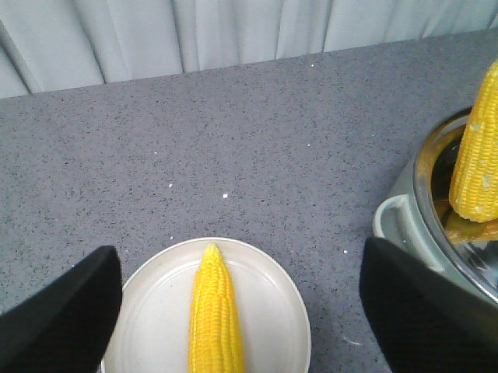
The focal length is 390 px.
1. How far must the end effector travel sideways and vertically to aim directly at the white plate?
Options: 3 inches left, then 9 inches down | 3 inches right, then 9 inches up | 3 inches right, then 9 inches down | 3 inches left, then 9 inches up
3 inches left, then 9 inches down
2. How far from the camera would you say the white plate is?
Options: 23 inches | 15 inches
15 inches
